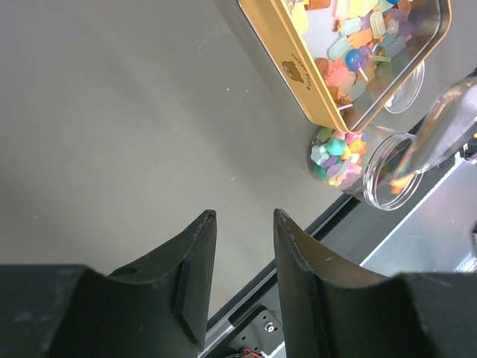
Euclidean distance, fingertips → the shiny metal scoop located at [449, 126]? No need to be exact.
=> 19 cm
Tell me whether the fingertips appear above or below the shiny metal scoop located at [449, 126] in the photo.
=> below
